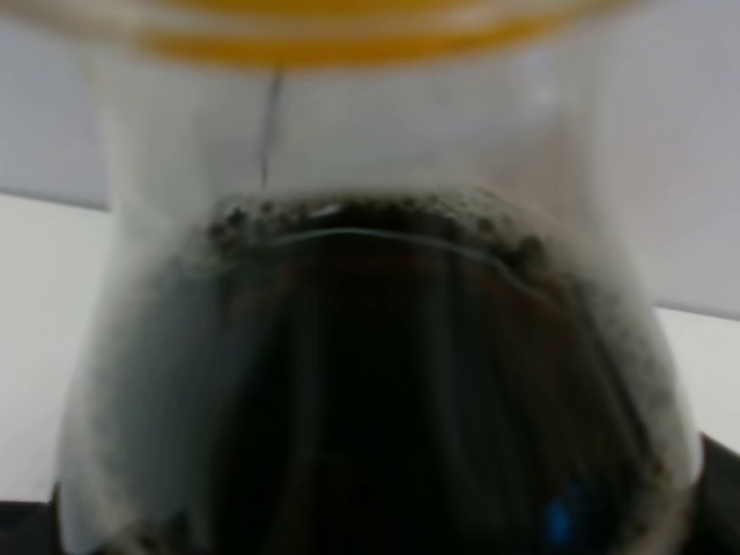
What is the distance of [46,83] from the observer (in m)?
0.361

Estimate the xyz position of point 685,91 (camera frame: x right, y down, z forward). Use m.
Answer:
(0.135, -0.080, 0.307)

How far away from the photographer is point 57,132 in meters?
0.383

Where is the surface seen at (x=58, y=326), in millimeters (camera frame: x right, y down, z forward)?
(-155, 24, 350)

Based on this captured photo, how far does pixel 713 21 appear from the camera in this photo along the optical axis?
28.6cm

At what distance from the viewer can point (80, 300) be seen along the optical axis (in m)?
0.367

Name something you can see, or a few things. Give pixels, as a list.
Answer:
- bottle [370,383]

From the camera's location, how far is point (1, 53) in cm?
35.0

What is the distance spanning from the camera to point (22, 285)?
368 mm

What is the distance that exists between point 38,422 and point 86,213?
0.511 feet

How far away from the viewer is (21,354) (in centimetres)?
33.2

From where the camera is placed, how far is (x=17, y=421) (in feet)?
0.995
